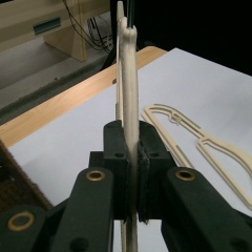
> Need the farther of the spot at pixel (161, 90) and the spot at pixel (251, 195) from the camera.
The farther one is the spot at pixel (161, 90).
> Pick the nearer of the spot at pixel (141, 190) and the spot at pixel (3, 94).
The spot at pixel (141, 190) is nearer the lens.
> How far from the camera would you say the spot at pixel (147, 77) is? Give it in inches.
Depth: 25.4 inches.
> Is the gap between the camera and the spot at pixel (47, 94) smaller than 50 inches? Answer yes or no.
No.
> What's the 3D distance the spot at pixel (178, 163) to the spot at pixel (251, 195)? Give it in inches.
roughly 5.0 inches
